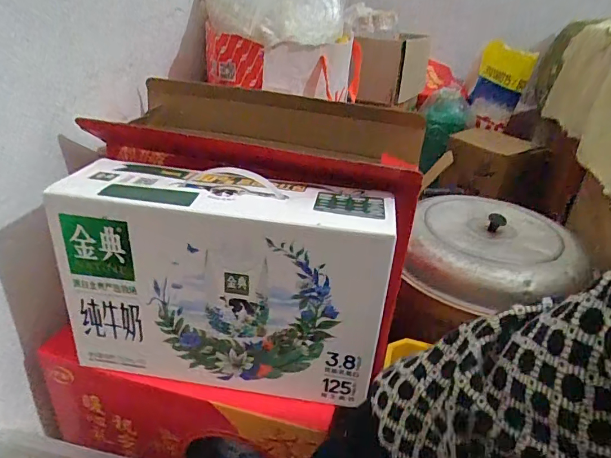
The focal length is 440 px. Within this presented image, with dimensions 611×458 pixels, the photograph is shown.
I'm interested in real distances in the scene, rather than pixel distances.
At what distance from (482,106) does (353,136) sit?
31.13 inches

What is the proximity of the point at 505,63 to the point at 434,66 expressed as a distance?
24.2 cm

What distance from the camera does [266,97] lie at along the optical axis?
0.556m

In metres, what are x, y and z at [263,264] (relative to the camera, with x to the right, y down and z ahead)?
(-0.039, 0.033, 0.405)

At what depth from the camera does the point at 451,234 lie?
72.3cm

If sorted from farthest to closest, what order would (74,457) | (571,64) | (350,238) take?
(571,64) → (74,457) → (350,238)

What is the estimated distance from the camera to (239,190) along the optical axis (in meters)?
0.442

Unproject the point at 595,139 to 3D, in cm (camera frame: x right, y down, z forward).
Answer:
(55.9, -17.2, 84.0)

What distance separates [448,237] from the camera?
71.4 cm

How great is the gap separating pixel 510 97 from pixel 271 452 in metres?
1.159

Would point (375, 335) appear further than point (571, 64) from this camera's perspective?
No

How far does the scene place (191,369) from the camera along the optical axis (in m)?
0.474

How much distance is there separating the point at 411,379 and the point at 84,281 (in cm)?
33.2

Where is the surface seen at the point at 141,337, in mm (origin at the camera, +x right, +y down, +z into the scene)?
(-175, 115, 464)

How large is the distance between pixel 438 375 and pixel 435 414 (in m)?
0.025

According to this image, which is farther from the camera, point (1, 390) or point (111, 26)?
point (111, 26)

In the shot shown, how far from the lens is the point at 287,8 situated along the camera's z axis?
1.911 ft

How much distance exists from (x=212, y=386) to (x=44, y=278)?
0.796 feet

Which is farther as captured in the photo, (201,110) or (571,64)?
(571,64)

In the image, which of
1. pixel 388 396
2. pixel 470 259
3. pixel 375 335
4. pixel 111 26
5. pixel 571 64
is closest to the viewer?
pixel 388 396

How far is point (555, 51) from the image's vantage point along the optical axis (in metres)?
1.283

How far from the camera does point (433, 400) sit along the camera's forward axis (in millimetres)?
290

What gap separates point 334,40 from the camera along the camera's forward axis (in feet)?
1.998
